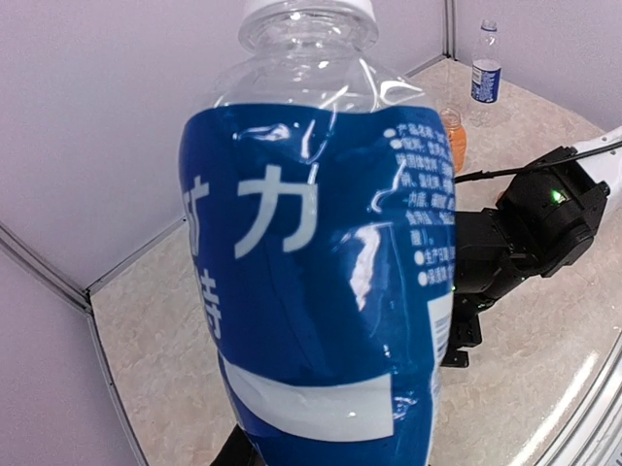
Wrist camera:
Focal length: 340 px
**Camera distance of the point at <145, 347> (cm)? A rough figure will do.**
Looks like 51 cm.

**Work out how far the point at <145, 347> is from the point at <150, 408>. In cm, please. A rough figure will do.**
That's roughly 11 cm.

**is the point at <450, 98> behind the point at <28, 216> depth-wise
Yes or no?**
Yes.

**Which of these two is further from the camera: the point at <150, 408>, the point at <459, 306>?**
I think the point at <150, 408>.

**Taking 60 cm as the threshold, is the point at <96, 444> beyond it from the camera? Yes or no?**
No.

